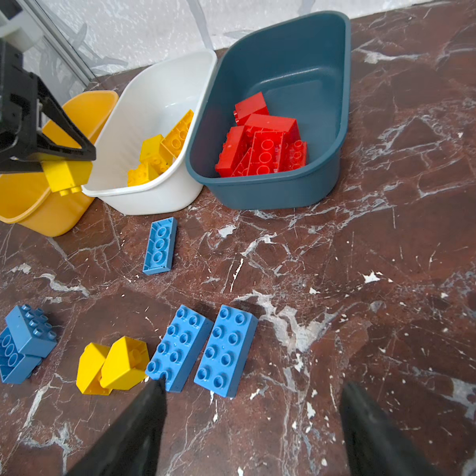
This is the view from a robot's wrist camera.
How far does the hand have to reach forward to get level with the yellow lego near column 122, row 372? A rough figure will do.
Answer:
10 centimetres.
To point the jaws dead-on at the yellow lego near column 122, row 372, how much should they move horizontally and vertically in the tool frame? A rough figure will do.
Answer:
It's 11 centimetres to the left and 12 centimetres down in the gripper's frame.
